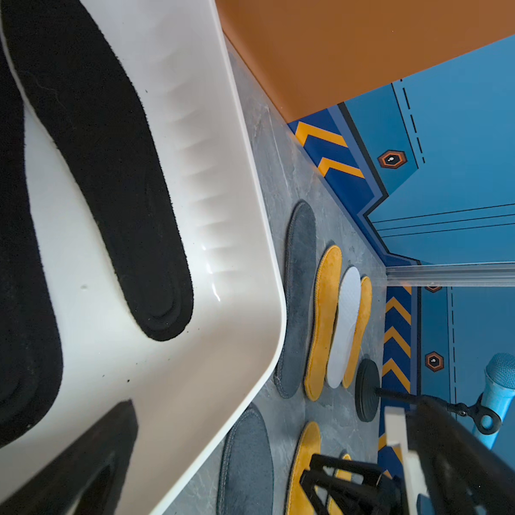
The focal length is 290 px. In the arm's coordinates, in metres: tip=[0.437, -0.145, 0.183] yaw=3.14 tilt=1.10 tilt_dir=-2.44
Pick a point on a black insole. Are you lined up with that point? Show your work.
Black insole: at (82, 95)
Spot straight below the gripper: (70, 361)
Offset right in the picture ≈ -0.012 m (as if seen from straight overhead; perspective puts the point's pixel right of the landing spot)
Offset up in the picture ≈ 0.161 m
Picture right, in the arm's axes = (cos(yaw), sin(yaw)) = (cos(3.14), sin(3.14)) = (-1.000, 0.002)
Picture up, in the arm's axes = (-sin(yaw), cos(yaw)) = (-0.002, -1.000)
Move = offset right × picture right + offset up × picture up = -0.012 × (-1.000, 0.002) + 0.161 × (-0.002, -1.000) = (0.012, -0.161) m
New position = tip + move = (0.437, -0.145) + (0.012, -0.161) = (0.449, -0.306) m
Distance to move = √(0.012² + (-0.161)²) = 0.161 m
Lined up (within 0.02 m)? 0.161 ≥ 0.02, so no
